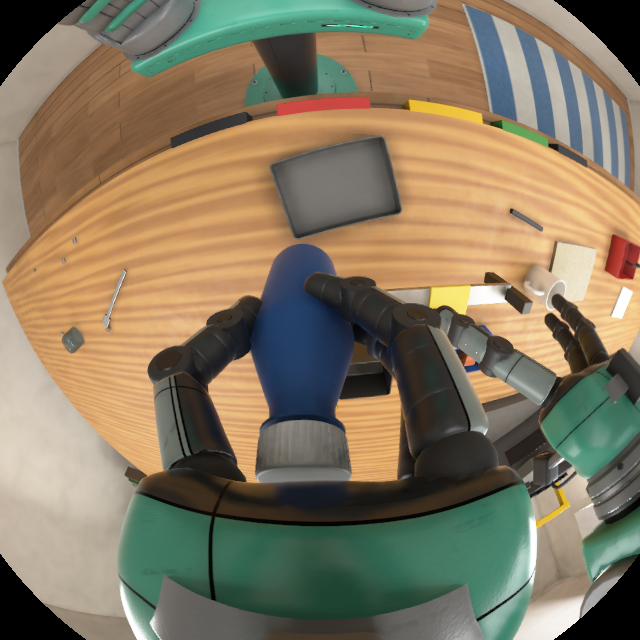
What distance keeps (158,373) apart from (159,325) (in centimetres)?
66.6

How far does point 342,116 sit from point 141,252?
22.02 inches

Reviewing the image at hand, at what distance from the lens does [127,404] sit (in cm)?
84.6

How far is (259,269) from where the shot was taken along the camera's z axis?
509 millimetres

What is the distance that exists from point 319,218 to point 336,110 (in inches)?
9.03

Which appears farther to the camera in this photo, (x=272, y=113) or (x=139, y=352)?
(x=139, y=352)

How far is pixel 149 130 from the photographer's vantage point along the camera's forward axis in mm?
804

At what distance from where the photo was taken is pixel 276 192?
421 mm

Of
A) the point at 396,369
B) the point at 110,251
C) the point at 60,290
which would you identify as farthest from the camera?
the point at 60,290

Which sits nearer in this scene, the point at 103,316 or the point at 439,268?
the point at 439,268

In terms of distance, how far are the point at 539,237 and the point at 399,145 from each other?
1.530 feet

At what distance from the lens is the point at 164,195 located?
1.331ft

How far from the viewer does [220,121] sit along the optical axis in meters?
0.331

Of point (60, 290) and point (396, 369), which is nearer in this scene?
point (396, 369)

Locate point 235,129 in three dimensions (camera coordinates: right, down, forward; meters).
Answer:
(-0.166, -0.375, 0.344)

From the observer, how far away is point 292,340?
96mm

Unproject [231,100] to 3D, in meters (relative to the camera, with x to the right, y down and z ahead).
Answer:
(-0.447, -1.108, 0.783)

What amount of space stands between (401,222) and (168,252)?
537 mm

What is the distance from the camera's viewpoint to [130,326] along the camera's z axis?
0.597m

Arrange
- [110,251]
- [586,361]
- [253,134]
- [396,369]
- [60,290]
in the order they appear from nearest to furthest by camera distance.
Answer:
[396,369], [586,361], [253,134], [110,251], [60,290]

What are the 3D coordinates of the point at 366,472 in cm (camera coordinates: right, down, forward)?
(25.2, 82.5, 109.5)

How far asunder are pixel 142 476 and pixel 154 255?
2601 millimetres

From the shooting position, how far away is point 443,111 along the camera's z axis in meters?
0.308
